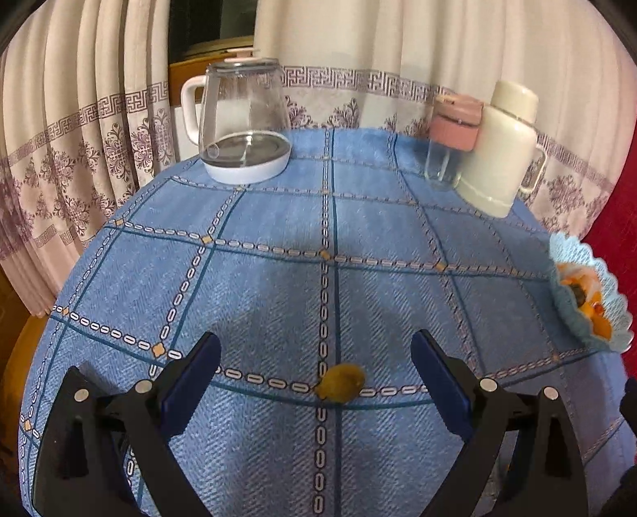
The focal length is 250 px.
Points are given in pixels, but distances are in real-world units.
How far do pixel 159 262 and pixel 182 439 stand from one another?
166 millimetres

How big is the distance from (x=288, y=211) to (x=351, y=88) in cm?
36.4

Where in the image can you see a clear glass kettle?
(242, 115)

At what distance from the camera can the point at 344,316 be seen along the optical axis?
0.660 feet

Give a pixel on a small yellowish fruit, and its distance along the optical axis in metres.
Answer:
[342, 382], 0.142 metres

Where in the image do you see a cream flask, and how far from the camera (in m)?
[502,148], 0.300 m

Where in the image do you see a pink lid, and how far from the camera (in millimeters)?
(453, 136), 322 millimeters

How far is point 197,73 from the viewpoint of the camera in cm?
41.8

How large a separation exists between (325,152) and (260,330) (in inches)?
14.51

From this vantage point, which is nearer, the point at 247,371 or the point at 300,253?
the point at 247,371

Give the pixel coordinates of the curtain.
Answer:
[72, 127]

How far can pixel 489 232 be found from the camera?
310 mm

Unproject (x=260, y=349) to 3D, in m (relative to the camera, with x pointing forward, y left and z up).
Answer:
(0.173, 0.042, -0.067)

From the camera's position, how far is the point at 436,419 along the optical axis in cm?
13.7

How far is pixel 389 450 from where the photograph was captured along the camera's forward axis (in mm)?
123

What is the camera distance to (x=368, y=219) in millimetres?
298

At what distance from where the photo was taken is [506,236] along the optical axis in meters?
0.311

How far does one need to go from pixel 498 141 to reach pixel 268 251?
0.392 metres

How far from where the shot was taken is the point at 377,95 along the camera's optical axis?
0.399 meters

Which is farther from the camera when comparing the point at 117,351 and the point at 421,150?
the point at 421,150

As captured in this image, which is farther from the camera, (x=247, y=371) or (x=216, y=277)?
(x=216, y=277)

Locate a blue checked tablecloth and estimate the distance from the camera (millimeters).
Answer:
(277, 222), 281 millimeters

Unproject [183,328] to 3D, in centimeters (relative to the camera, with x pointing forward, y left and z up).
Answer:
(17.3, 10.6, -5.5)
